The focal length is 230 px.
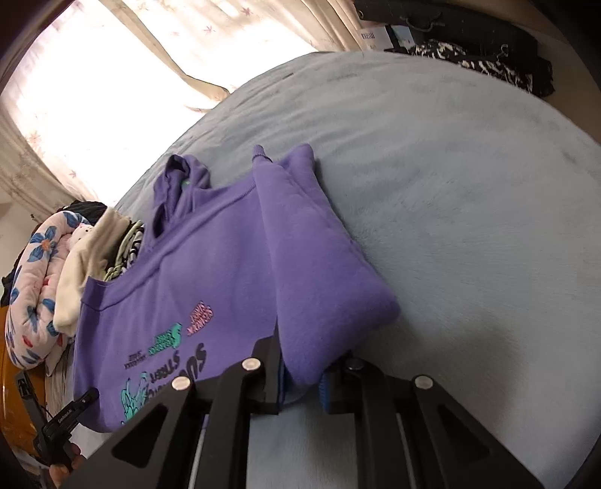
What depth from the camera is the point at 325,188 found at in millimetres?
240

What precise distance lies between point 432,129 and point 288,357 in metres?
0.28

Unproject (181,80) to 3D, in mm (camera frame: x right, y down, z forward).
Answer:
(-581, -867, 748)

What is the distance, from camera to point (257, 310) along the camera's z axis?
0.529 ft

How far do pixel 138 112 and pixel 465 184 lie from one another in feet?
4.45

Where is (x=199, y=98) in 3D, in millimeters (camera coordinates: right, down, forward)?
(-516, -811, 866)

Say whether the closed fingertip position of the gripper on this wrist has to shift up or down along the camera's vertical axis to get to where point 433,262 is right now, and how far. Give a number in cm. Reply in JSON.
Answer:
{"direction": "up", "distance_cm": 3.4}

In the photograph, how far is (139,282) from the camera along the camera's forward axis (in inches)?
11.33

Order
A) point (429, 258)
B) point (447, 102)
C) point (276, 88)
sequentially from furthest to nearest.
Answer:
point (276, 88)
point (447, 102)
point (429, 258)

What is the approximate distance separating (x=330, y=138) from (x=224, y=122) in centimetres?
48.8

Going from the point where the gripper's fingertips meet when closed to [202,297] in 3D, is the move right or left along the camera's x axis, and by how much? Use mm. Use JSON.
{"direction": "left", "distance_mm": 95}

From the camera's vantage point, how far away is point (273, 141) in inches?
14.30

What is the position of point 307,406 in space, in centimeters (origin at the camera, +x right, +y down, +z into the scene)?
(0.4, 9.6, 12.8)

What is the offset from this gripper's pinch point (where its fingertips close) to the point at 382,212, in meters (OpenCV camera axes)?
(0.069, -0.077, 0.059)

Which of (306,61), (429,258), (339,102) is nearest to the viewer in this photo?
(429,258)

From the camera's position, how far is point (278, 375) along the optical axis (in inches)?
2.82

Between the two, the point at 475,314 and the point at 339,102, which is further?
the point at 339,102

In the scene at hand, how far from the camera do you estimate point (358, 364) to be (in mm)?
76

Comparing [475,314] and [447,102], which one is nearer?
[475,314]

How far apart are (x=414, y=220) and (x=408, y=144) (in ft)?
0.36

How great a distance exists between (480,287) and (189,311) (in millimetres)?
244

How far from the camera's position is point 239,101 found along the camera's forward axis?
2.231 feet

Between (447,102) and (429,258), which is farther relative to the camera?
(447,102)

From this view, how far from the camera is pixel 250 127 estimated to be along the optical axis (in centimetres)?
45.9

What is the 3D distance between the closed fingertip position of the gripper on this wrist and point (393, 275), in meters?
0.07

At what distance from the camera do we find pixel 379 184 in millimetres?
205

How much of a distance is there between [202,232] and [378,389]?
0.831 feet
